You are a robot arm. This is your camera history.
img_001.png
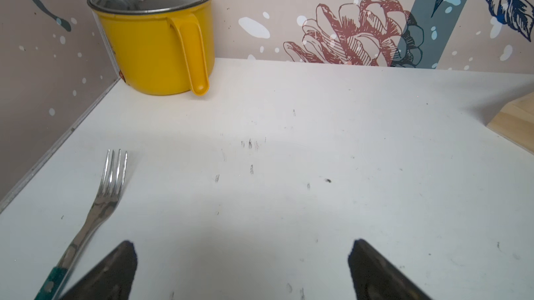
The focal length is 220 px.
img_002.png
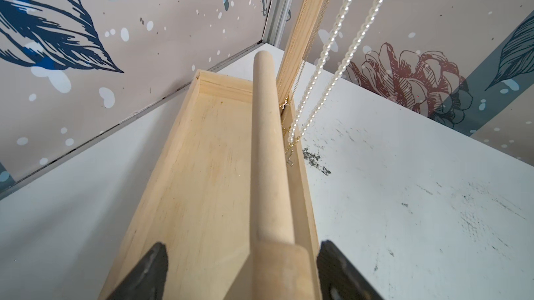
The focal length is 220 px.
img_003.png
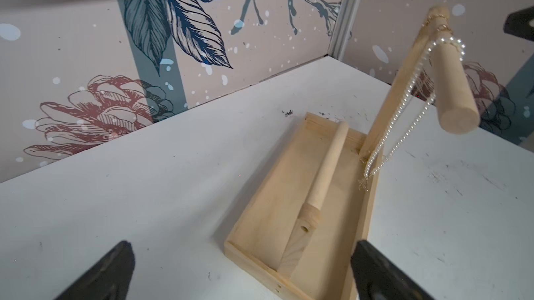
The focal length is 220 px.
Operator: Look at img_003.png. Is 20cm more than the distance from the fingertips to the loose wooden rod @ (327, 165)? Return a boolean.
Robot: True
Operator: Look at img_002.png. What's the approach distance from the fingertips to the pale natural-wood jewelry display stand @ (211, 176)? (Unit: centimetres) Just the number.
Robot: 13.9
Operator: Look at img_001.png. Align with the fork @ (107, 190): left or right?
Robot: left
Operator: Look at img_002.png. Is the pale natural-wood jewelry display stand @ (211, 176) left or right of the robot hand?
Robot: left
